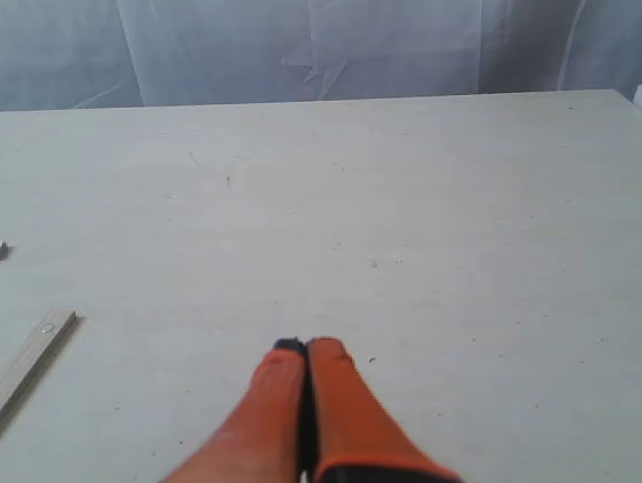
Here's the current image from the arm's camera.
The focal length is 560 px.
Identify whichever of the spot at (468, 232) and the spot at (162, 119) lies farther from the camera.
The spot at (162, 119).
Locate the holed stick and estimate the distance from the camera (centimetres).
(14, 386), 33 cm
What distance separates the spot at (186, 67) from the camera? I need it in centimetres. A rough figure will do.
About 76 cm.
